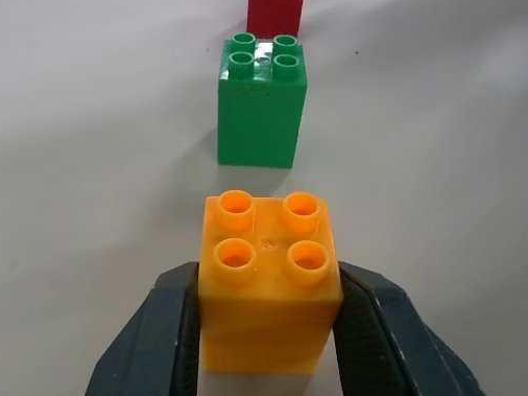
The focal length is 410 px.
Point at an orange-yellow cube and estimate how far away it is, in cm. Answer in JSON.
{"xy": [268, 281], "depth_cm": 8.9}
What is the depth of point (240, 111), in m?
0.16
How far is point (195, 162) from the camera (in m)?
0.18
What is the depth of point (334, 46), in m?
0.25
